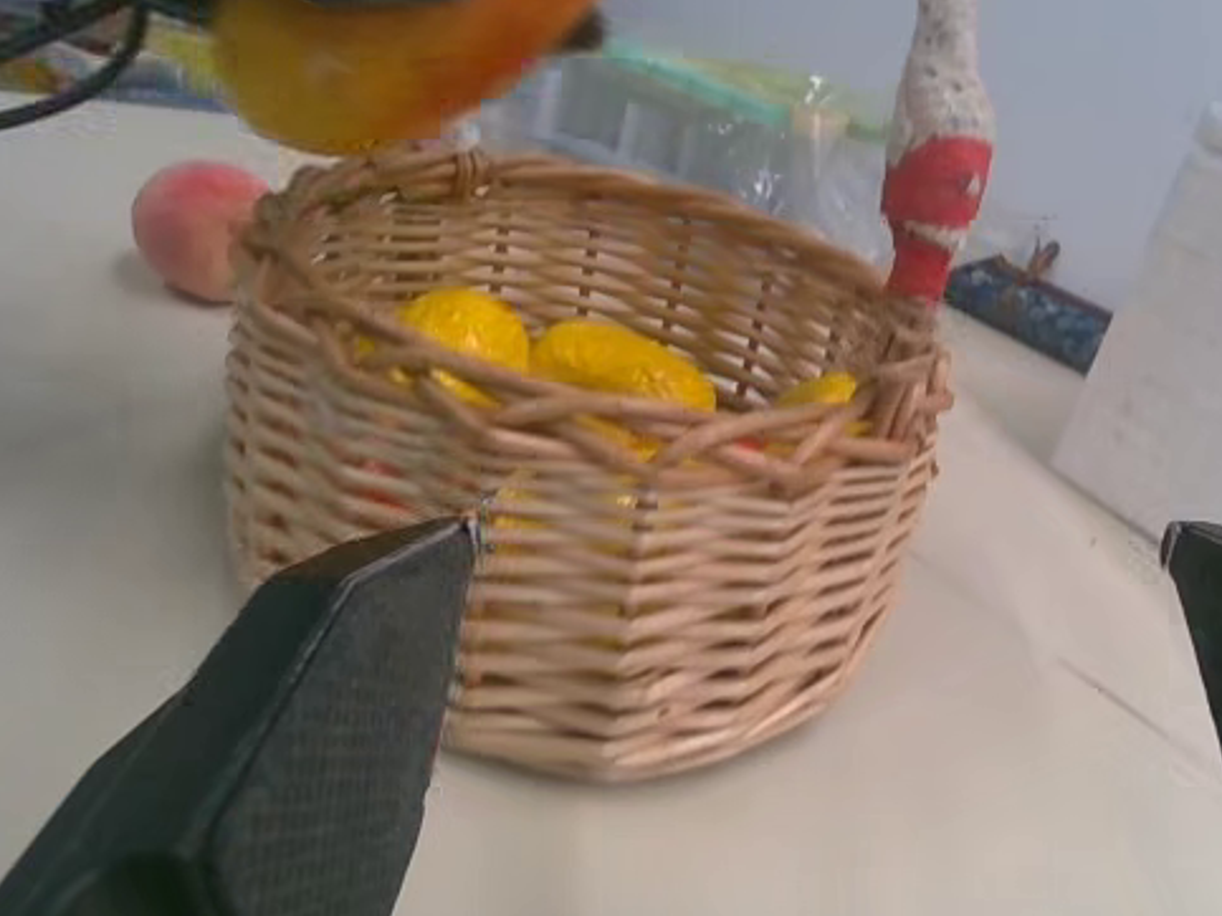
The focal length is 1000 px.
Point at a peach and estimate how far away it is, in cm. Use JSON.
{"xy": [201, 229], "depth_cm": 39.0}
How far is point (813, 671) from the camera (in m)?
0.257
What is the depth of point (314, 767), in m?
0.065
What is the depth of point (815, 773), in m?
0.271
